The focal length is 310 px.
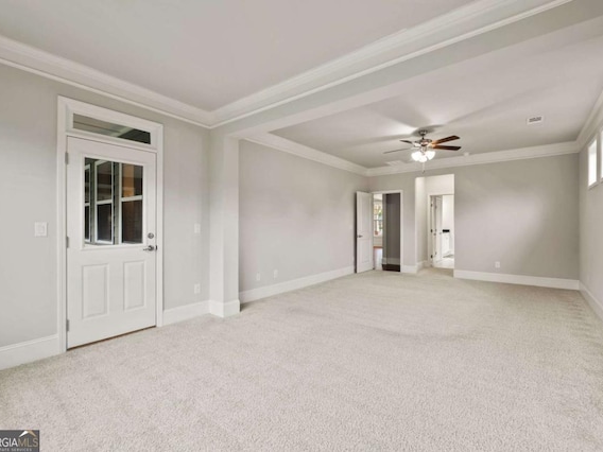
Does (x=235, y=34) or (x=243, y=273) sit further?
(x=243, y=273)

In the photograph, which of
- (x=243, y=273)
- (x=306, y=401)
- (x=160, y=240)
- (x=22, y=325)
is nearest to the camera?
(x=306, y=401)

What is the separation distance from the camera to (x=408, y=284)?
6.06 meters

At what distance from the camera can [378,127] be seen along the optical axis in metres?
4.67

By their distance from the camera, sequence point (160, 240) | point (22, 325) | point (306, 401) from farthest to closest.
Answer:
point (160, 240) → point (22, 325) → point (306, 401)

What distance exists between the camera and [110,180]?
3.42 metres

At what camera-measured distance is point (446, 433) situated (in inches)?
69.6

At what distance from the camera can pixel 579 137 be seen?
5.09 metres

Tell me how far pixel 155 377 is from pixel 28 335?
1333 mm

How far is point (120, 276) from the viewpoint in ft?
11.4

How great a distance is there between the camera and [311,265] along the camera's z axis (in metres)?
6.18

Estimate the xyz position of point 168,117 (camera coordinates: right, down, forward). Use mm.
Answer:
(-1650, -1357, 3881)

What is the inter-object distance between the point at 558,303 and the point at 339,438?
15.1ft

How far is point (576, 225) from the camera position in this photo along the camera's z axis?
17.9ft

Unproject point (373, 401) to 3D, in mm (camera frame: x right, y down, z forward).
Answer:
(501, 1216, 2103)

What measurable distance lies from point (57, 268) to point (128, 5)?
7.84 ft

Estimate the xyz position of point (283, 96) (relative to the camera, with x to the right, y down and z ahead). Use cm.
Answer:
(-18, -143, 337)

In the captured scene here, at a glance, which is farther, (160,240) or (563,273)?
(563,273)

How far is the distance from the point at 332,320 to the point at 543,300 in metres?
3.52

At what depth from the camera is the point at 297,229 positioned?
5.86m

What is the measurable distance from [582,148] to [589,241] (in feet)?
5.82

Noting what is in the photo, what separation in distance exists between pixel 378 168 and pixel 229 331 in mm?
5802

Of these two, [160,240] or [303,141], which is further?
[303,141]
